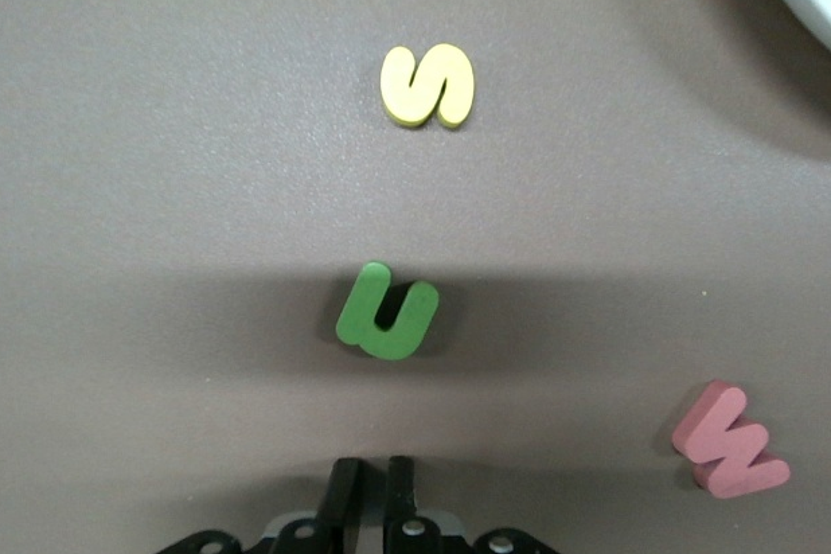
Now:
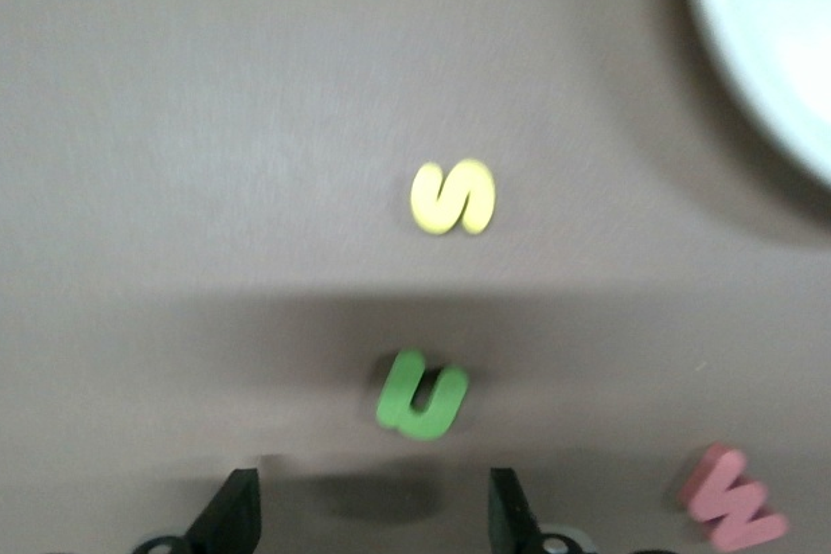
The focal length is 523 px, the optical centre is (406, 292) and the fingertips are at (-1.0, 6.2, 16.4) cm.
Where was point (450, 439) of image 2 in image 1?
[421, 364]
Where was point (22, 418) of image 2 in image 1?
out of view
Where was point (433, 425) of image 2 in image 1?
[401, 343]
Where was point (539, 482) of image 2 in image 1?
[516, 419]
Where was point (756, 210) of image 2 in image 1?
[776, 116]
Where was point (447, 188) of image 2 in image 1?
[420, 75]
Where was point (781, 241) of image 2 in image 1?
[804, 155]
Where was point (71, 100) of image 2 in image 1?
out of view
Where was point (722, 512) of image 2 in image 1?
[720, 455]
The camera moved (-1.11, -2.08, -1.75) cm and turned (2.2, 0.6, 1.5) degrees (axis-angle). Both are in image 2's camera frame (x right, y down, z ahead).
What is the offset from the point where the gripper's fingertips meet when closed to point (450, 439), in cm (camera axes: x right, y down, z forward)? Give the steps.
In image 1: (421, 364)
Lens distortion: small
With the camera's turn undone = (421, 364) rotated by (-2.2, -0.6, -1.5) degrees = (418, 384)
Shift in y = 384 - 439 = -55 px
Pixels from centre = 384 - 292 = 92 px
Depth = (focal length · move down - pixels from centre · move ahead) / shift = (523 · (-2.08) - 92 · (-1.75)) / (-55) = (-1087.84 - (-161)) / (-55) = -926.84 / (-55) = 16.9 cm
Right of the camera = (x - centre x) · depth / focal length = (450 - 406) · 16.9 / 523 = 1.4 cm
Down from the camera = (y - centre y) · depth / focal length = (439 - 292) · 16.9 / 523 = 4.8 cm
Offset = (right, down, depth) - fingertips = (1.4, 4.8, 16.9) - (-1.0, 6.2, 16.4) = (2.4, -1.4, 0.5) cm
Between the fingers? maybe
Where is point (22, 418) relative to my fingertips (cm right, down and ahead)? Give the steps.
In image 1: out of view, so can't triangulate
Estimated depth ≈ 16.0 cm
Right of the camera ≈ -11.9 cm
Down from the camera ≈ 3.9 cm
Offset = (right, down, depth) - fingertips = (-11.9, 3.9, 16.0) - (-1.0, 6.2, 16.4) = (-10.9, -2.3, -0.4) cm
Between the fingers? no
